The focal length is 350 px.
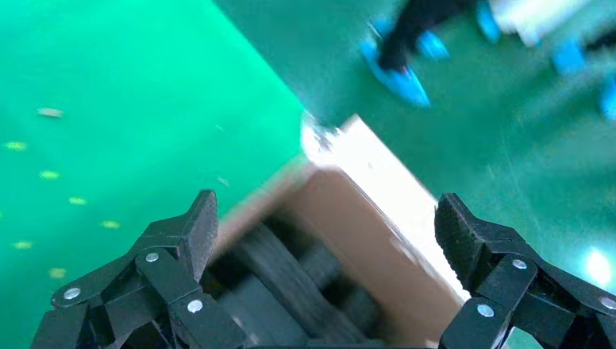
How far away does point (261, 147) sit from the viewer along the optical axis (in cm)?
49.1

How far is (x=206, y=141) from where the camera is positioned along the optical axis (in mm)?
482

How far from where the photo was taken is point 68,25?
48.8 centimetres

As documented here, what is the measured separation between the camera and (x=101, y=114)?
0.465 meters

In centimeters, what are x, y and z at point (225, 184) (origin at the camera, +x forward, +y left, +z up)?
(46.8, 11.2, -1.4)

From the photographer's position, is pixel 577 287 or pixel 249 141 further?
pixel 249 141

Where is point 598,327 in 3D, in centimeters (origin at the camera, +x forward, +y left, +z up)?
(8.0, -6.8, -3.6)

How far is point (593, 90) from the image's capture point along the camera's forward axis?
1.644 metres

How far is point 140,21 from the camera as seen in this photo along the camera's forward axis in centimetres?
51.2

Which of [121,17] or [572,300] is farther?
[121,17]

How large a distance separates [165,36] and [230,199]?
10.45 inches

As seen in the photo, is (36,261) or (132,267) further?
(36,261)

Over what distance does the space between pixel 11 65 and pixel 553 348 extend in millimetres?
619

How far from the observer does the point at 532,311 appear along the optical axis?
9.4cm

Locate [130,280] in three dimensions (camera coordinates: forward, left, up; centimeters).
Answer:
(9.9, 5.1, -3.1)

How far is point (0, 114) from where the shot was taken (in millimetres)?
441

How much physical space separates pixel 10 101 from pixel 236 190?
313 millimetres

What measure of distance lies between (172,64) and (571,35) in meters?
1.963

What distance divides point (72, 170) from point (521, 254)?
0.500 m

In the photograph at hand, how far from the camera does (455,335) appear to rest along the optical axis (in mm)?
74

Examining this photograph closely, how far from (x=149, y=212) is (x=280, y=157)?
0.187m
